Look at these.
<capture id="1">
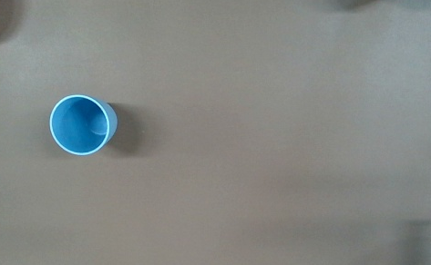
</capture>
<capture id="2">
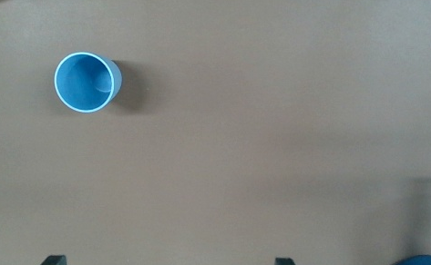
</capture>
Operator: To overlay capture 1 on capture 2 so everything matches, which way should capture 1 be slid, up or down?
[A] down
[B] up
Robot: B
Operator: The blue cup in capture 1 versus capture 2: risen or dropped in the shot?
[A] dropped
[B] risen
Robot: A
